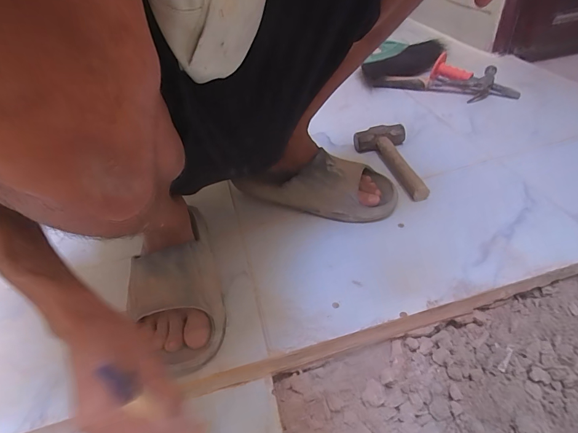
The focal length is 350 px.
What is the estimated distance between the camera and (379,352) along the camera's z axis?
1.560 feet

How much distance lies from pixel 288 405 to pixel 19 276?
1.092ft

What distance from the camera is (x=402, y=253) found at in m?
0.528

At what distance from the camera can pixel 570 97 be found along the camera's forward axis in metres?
0.808

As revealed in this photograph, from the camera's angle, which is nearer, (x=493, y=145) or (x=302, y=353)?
(x=302, y=353)

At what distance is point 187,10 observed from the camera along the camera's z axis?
17.9 cm

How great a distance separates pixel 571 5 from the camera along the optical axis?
957mm

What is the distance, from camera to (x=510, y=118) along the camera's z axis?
30.86 inches

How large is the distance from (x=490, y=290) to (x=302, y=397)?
11.37 inches

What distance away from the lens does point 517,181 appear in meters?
0.617

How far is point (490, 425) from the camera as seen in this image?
1.280ft

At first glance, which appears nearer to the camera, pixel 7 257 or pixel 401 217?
pixel 7 257

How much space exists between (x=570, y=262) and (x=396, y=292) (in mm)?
251

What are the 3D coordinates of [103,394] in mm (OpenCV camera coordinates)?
(-148, 143, 277)

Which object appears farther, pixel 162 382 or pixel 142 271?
pixel 142 271

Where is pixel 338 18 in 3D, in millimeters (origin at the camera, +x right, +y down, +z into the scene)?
(51, -203, 373)

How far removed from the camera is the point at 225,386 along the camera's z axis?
43.5cm

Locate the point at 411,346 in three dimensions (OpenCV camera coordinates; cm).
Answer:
(16.9, 17.9, 47.3)

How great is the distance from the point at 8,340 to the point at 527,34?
1.377 metres

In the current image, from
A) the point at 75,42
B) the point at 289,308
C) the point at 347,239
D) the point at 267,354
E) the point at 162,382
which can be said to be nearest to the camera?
the point at 75,42

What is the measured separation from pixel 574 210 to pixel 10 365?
829 mm

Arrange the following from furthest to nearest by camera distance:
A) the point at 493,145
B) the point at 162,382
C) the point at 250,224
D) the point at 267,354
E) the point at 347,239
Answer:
the point at 493,145, the point at 250,224, the point at 347,239, the point at 267,354, the point at 162,382

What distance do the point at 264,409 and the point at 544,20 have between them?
1.214 m
